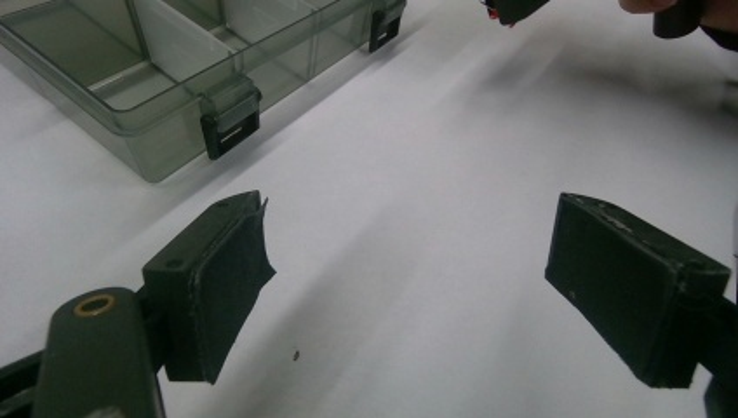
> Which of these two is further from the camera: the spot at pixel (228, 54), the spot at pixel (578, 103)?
The more distant is the spot at pixel (578, 103).
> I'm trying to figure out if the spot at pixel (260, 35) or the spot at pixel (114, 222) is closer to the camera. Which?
Closer: the spot at pixel (114, 222)
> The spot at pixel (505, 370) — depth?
Close to 143 millimeters.
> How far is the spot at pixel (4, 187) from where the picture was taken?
Looks like 140 millimeters.
